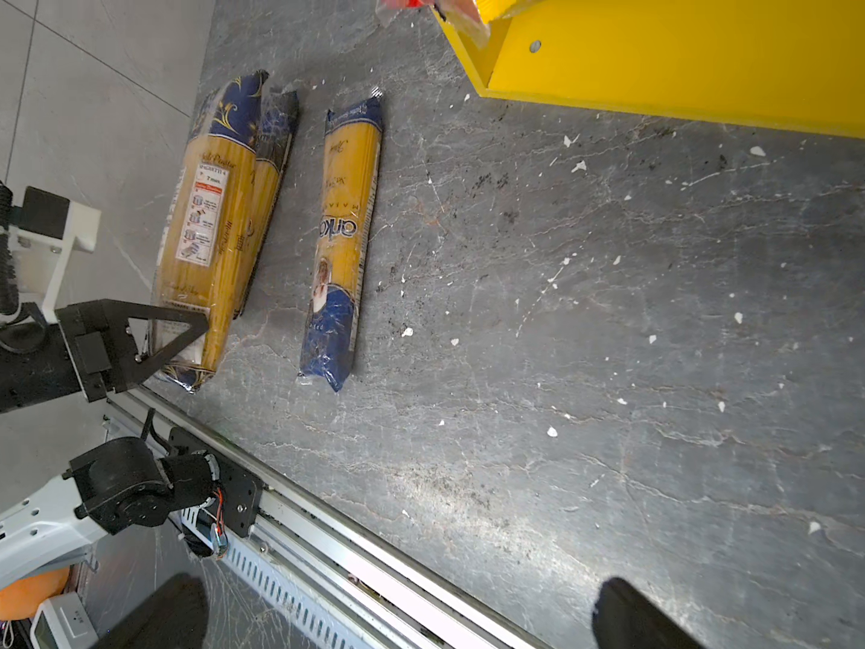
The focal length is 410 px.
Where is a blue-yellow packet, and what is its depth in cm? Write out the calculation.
Position in the image: (354, 129)
Opposite edges: (327, 380), (356, 104)
Size in the image = √((356 − 327)² + (380 − 104)²) = 278 px
Actual size ≈ 26.8 cm
Depth = focal length × actual size / size in the image = 410 × 26.8 / 278 = 39.5 cm
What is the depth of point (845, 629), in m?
0.237
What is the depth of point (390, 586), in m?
0.396
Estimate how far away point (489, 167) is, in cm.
37.0
